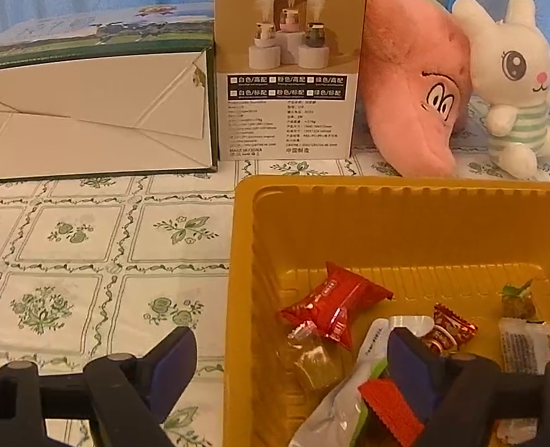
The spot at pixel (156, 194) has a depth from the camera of 41.0 cm.
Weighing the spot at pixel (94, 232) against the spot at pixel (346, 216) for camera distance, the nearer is the spot at pixel (346, 216).
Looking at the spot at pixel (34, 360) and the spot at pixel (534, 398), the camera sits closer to the spot at pixel (534, 398).
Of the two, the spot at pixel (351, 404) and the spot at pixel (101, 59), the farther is the spot at pixel (101, 59).
